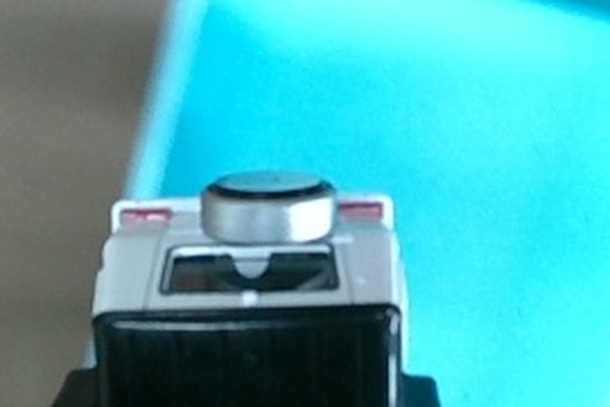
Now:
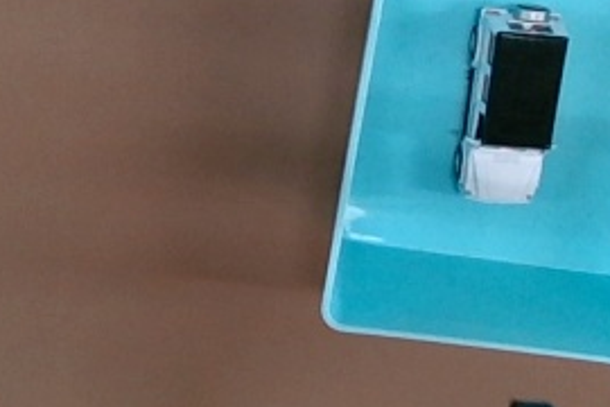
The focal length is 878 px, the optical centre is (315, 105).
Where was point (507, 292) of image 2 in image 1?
out of view
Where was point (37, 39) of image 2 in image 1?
out of view
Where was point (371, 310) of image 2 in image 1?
out of view
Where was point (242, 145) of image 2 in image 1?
out of view
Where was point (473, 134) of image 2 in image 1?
out of view
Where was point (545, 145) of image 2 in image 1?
out of view
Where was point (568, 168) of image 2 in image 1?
out of view
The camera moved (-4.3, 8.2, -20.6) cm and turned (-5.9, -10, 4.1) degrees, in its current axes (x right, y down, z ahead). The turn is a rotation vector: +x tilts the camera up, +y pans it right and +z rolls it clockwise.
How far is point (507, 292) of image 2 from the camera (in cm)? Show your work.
Same point in image 1: out of view, so can't triangulate
Depth by eye: about 57.1 cm
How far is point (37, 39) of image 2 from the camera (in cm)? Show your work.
Same point in image 1: out of view, so can't triangulate
Depth by eye: about 55.8 cm
